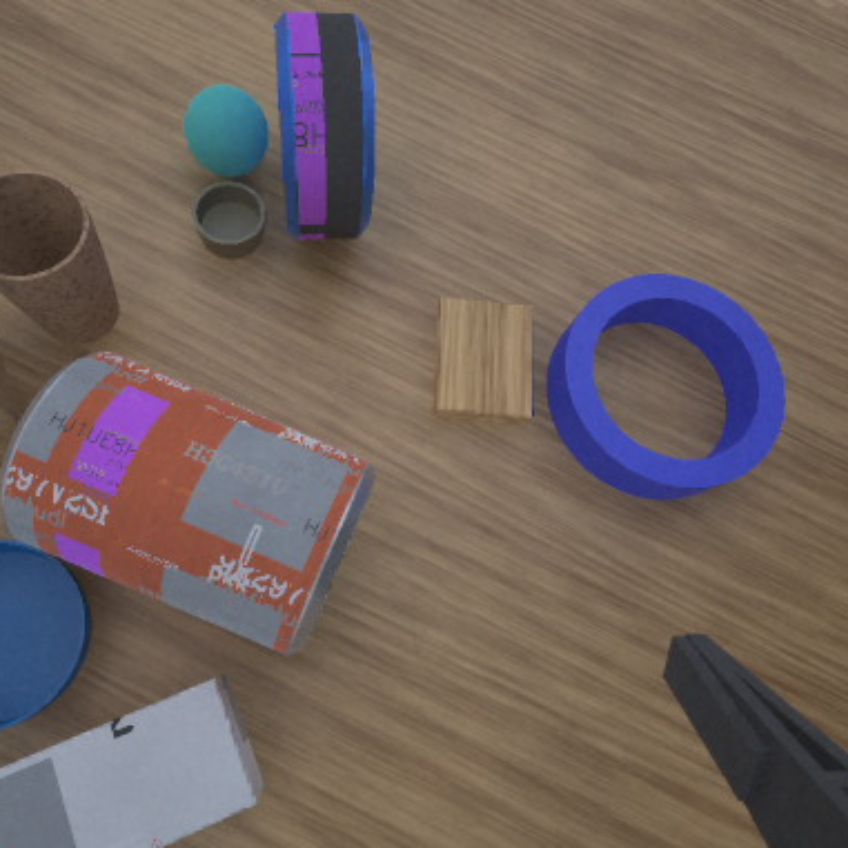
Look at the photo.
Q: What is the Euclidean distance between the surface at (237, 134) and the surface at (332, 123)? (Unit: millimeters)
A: 68mm
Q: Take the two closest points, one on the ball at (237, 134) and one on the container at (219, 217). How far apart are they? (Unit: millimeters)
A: 5mm
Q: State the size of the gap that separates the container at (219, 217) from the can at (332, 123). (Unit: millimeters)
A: 9mm
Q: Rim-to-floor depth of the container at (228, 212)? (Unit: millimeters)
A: 11mm
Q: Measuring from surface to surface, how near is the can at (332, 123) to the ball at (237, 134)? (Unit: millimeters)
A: 5mm
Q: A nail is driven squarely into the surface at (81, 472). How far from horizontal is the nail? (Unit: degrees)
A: 72°
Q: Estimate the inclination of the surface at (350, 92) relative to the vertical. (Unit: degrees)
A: 67°
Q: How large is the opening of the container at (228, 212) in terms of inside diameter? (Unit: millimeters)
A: 29mm
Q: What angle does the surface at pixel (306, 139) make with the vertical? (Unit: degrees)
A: 46°
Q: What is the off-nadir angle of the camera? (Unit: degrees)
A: 21°
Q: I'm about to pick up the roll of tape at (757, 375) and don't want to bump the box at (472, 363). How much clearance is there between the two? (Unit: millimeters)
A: 9mm
